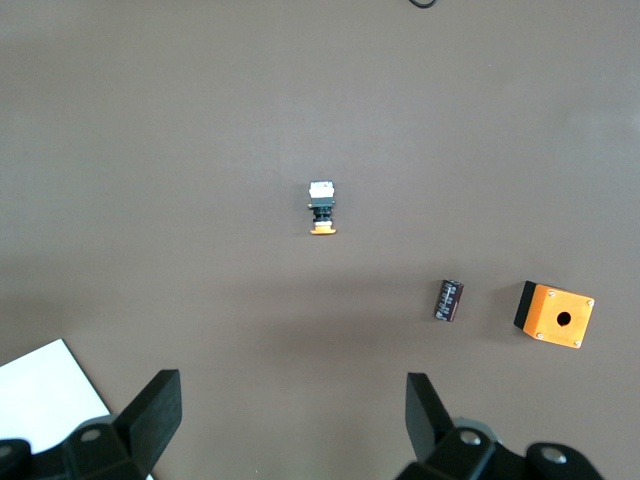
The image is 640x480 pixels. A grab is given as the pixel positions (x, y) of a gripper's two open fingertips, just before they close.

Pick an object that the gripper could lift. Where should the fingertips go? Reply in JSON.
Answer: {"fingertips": [[303, 209], [339, 207]]}

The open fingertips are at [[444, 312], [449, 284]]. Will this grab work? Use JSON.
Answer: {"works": false, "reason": "too_narrow"}

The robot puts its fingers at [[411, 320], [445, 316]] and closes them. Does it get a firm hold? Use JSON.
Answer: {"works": false, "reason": "finger_hits_object"}

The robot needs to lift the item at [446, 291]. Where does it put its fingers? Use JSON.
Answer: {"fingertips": [[428, 288], [464, 308]]}

